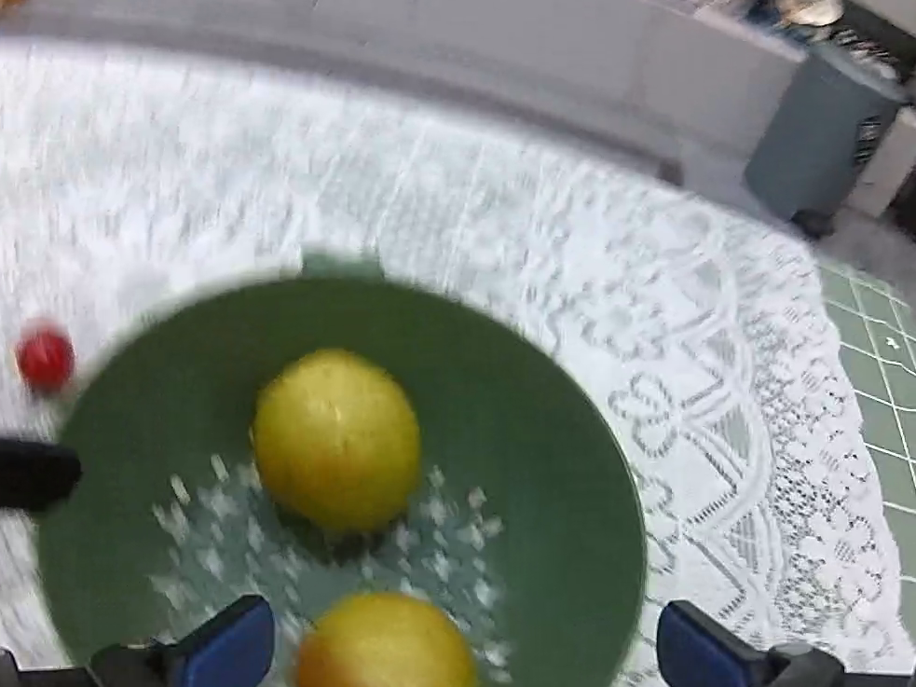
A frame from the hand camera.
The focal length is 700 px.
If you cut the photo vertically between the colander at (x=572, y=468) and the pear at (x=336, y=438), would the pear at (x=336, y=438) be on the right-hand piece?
No.

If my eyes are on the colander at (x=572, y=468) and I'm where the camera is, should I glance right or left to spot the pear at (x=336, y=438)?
Left.

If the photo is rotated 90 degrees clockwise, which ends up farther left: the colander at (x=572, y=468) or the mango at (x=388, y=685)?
The mango.

